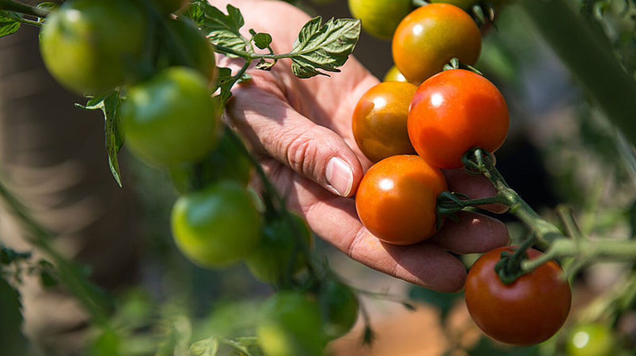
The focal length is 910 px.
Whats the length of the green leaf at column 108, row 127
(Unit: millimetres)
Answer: I make the green leaf at column 108, row 127 about 37 millimetres.
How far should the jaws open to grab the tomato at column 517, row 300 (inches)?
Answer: Looks like 1.6 inches.
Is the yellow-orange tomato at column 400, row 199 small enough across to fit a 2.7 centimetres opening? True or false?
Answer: false
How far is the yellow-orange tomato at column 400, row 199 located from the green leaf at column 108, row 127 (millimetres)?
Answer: Best guess: 138 millimetres.
